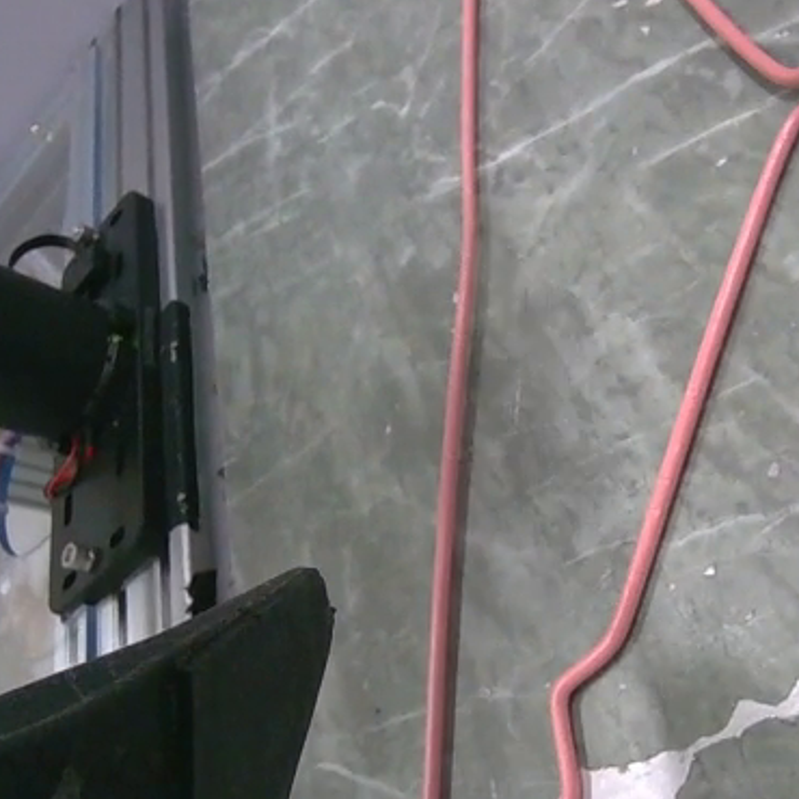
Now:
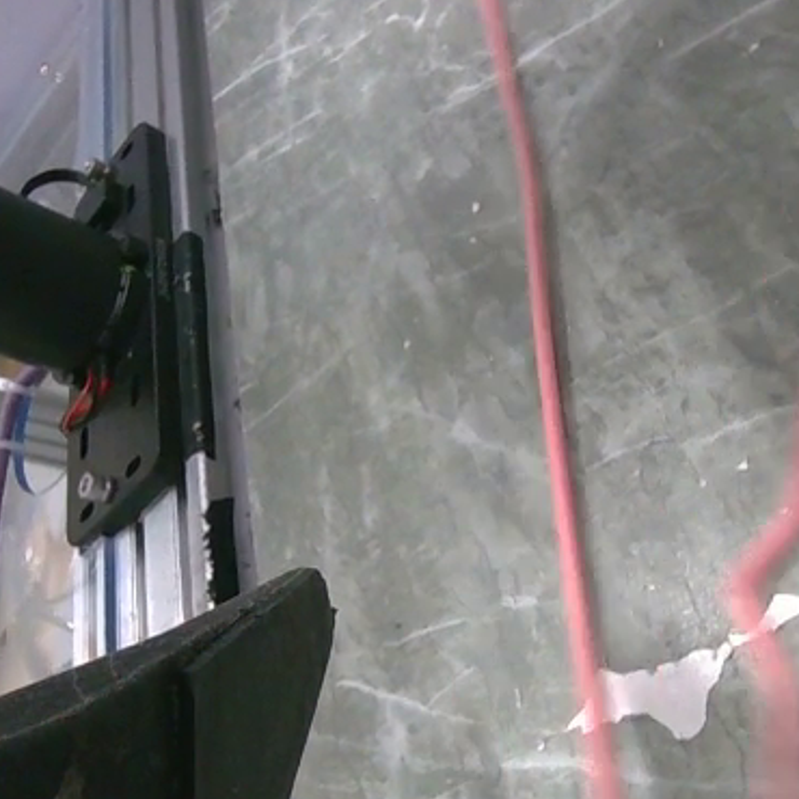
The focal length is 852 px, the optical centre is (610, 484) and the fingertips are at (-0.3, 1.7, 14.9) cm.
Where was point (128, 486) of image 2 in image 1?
[112, 556]
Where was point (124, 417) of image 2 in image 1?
[108, 486]
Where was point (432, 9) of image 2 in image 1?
[416, 99]
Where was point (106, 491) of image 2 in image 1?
[90, 560]
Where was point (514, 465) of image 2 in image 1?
[490, 556]
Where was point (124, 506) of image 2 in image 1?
[107, 575]
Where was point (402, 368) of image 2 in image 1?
[384, 452]
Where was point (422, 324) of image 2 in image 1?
[403, 411]
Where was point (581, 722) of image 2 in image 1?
out of view
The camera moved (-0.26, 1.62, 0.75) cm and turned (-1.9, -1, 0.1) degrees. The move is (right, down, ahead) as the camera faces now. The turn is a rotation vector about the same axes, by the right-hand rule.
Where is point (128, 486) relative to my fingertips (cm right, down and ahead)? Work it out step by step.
Match in image 1: (112, 556)
Lens distortion: small
With the camera's turn undone = (112, 556) rotated by (1.9, 1, -0.1) degrees = (133, 528)
Disparity in y = 528 - 486 = 42 px
Pixels from centre = 528 - 484 = 44 px
Depth = (focal length * move down - pixels from centre * move ahead) / disparity = (852 * 1.62 - 44 * 0.75) / 42 = (1380.24 - 33) / 42 = 1347.24 / 42 = 32.1 cm
Right of the camera = (x - centre x) * depth / focal length = (128 - 610) * 32.1 / 852 = -18.2 cm
Down from the camera = (y - centre y) * depth / focal length = (486 - 484) * 32.1 / 852 = 0.1 cm
Offset = (right, down, depth) - fingertips = (-18.2, 0.1, 32.1) - (-0.3, 1.7, 14.9) = (-17.9, -1.6, 17.2) cm
Between the fingers? no
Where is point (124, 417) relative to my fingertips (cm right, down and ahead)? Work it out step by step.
Match in image 1: (108, 486)
Lens distortion: small
With the camera's turn undone = (108, 486) rotated by (1.9, 1, -0.1) degrees = (128, 459)
Disparity in y = 459 - 417 = 42 px
Pixels from centre = 459 - 484 = -25 px
Depth = (focal length * move down - pixels from centre * move ahead) / disparity = (852 * 1.62 - (-25) * 0.75) / 42 = (1380.24 - (-18.75)) / 42 = 1398.99 / 42 = 33.3 cm
Right of the camera: about -19.2 cm
Down from the camera: about -2.6 cm
Offset = (right, down, depth) - fingertips = (-19.2, -2.6, 33.3) - (-0.3, 1.7, 14.9) = (-18.9, -4.3, 18.4) cm
Between the fingers? no
